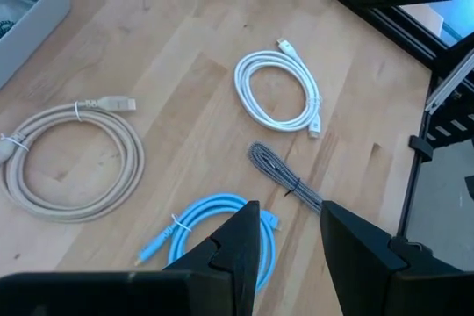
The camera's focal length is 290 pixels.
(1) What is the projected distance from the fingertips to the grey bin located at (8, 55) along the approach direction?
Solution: That'd be 0.231 m.
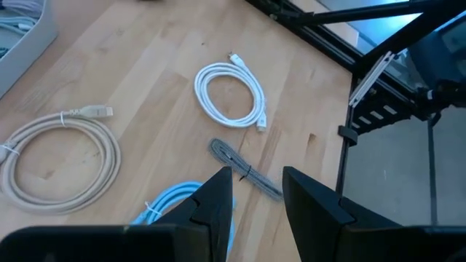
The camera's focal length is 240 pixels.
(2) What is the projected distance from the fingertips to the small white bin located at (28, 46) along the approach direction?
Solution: That'd be 0.252 m.
